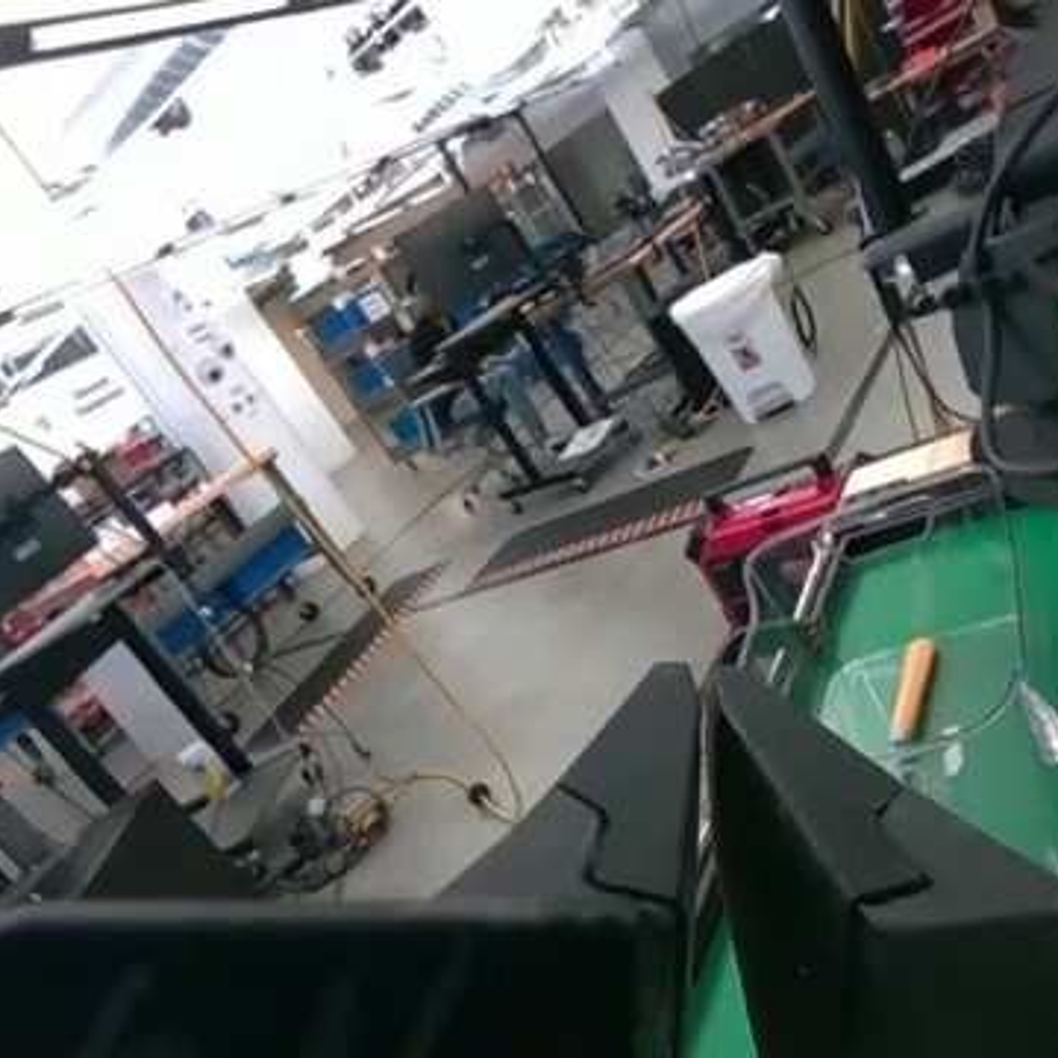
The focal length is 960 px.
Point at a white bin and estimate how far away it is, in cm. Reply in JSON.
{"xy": [733, 318], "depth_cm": 399.6}
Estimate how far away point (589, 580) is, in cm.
364.5
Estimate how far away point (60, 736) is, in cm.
292.6
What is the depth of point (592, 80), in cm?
564.3
